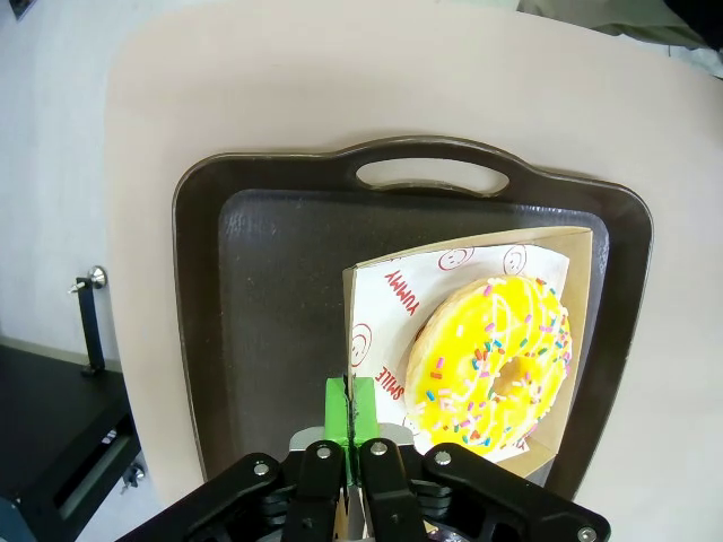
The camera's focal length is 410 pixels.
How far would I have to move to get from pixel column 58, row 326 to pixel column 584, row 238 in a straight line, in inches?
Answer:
Looks like 62 inches.
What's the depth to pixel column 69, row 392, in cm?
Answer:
About 101 centimeters from the camera.
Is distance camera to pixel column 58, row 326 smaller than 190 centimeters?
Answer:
Yep
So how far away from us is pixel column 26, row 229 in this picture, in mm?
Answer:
I'd estimate 1102 millimeters.
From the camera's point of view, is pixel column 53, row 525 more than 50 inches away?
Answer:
Nope
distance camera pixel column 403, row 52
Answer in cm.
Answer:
Roughly 21 centimeters.
